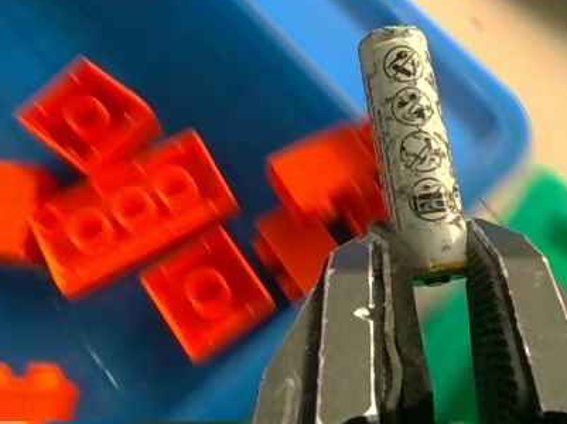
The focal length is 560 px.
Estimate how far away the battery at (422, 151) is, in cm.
10.0
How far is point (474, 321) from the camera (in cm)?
8.4
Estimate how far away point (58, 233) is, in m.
0.177
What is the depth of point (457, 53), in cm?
16.4
